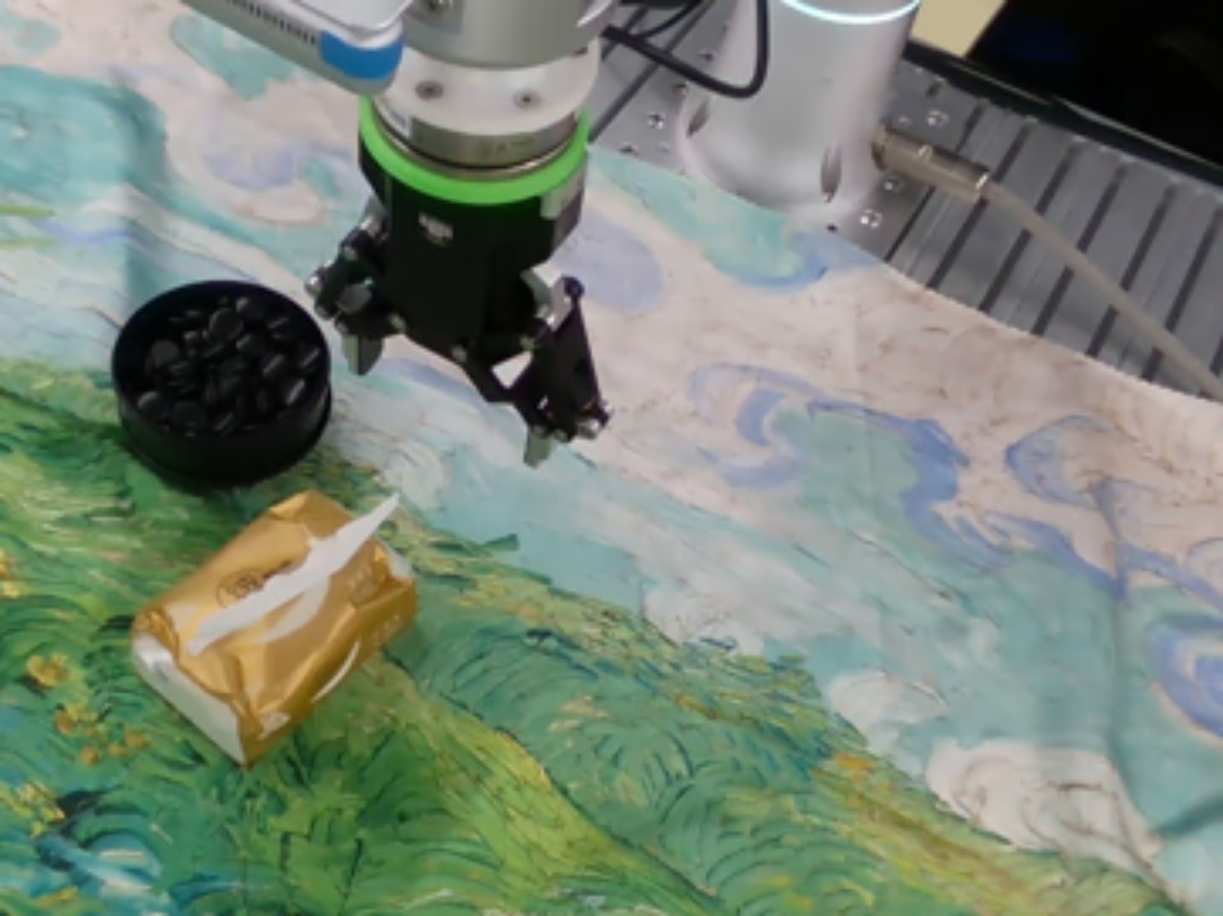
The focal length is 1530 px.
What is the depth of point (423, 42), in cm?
51.5
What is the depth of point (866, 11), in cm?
101.3
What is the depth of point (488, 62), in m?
0.516
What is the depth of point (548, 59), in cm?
52.2
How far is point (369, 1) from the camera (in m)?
0.520
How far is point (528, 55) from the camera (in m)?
0.517
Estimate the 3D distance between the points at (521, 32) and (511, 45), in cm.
0.6
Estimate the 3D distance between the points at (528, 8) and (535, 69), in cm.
2.7
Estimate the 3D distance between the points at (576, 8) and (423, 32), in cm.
5.1
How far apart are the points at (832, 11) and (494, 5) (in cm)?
57.3
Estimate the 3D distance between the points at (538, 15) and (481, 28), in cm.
1.9
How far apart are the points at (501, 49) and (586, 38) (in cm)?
3.3
